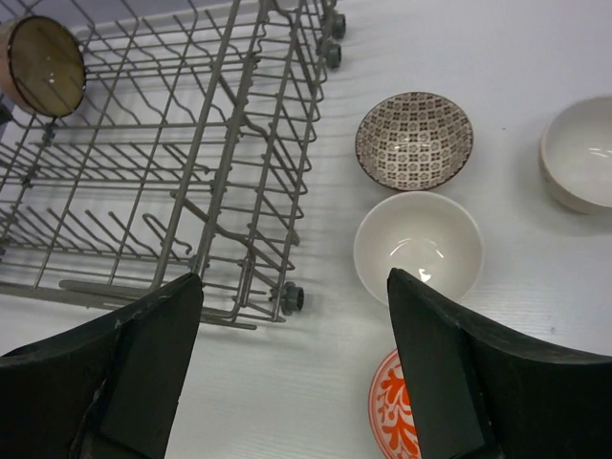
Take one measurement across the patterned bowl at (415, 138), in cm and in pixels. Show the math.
True span ≈ 11.6 cm
Edges: (356, 141), (472, 141)
Apparent span = 472 - 356 = 116 px
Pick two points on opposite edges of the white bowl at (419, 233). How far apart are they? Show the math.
True span ≈ 11.5 cm
Edges: (353, 249), (482, 244)
Apparent span = sqrt((482 - 353)^2 + (249 - 244)^2) = 129 px
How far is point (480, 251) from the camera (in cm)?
32.8
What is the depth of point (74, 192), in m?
0.513
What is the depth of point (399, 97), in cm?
40.5
